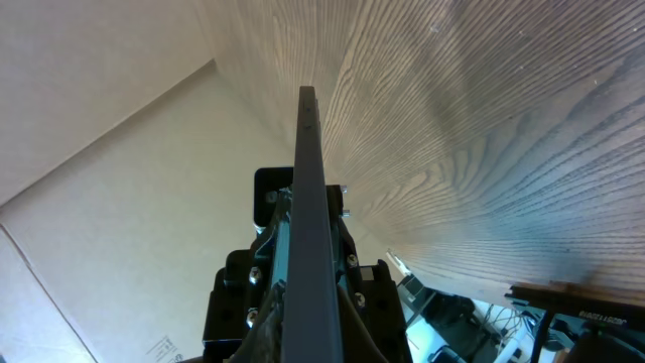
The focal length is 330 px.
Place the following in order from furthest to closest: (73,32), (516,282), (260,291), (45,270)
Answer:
(45,270) → (73,32) → (516,282) → (260,291)

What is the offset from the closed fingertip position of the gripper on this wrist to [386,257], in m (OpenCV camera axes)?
(0.177, 0.170, 0.771)

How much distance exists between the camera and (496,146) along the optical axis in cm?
28.8

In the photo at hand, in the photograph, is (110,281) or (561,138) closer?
(561,138)

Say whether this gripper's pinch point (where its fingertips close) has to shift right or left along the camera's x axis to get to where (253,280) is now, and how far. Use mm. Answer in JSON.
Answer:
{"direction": "left", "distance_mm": 32}

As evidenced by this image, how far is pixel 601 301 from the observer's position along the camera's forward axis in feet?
1.055

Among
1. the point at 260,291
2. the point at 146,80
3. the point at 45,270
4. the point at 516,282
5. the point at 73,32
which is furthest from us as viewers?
the point at 45,270

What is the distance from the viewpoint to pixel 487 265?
1.536 feet

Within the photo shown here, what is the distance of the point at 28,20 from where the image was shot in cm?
47.0

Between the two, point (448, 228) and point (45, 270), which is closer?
point (448, 228)

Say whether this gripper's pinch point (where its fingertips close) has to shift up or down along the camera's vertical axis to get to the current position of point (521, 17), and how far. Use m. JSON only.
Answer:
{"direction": "up", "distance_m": 0.133}

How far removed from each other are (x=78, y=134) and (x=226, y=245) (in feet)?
1.366

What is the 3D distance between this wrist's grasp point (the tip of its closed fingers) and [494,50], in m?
0.216

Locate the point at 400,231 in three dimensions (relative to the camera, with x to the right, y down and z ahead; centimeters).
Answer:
(16.3, 10.3, 65.9)

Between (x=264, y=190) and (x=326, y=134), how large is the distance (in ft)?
1.272

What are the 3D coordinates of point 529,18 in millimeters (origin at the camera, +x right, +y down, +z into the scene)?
(124, -96, 192)

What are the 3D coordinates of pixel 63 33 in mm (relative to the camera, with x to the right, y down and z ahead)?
(-409, -234, 519)

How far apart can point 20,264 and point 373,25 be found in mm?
978

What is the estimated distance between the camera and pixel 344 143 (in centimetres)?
56.3

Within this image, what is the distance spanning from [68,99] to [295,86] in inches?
17.85

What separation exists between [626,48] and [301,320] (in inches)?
8.46

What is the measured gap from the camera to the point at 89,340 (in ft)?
2.503

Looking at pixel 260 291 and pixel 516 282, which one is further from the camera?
pixel 516 282

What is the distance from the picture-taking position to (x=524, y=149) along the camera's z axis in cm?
26.5

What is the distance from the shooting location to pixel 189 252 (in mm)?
828

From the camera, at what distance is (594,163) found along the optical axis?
226mm

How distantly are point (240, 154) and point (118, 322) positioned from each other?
50.1 centimetres
